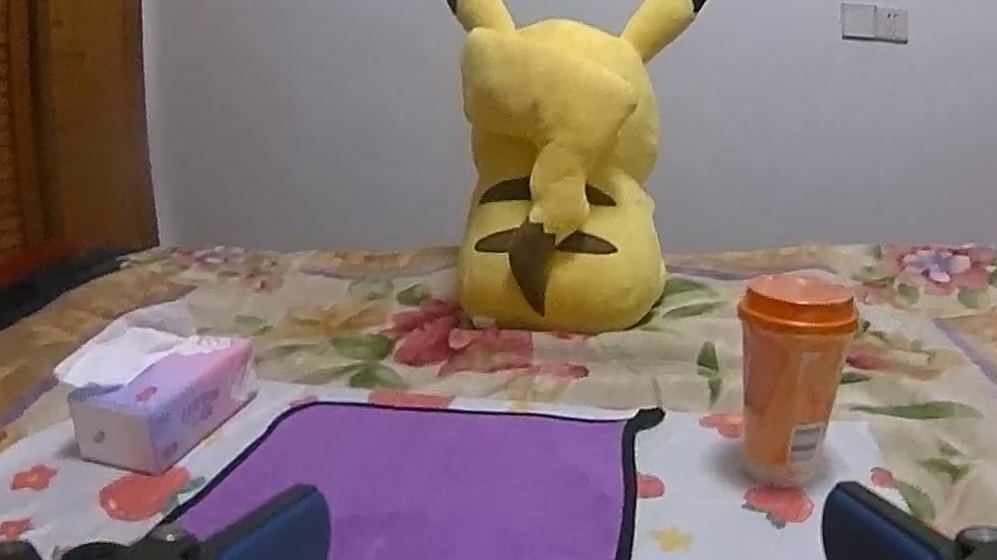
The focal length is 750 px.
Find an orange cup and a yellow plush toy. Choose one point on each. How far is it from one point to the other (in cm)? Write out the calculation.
Orange cup: at (798, 319), depth ~ 45.0 cm
Yellow plush toy: at (562, 247), depth ~ 78.8 cm
Offset across the image ~ 17.1 cm
Depth offset = 78.8 - 45.0 = 33.8 cm
Distance = sqrt(offset across the image**2 + depth offset**2) = sqrt(17.1**2 + 33.8**2) = 37.9 cm
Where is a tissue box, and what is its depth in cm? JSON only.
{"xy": [141, 425], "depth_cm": 46.5}
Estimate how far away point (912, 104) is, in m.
1.65
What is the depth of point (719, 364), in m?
0.74
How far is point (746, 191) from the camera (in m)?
1.77
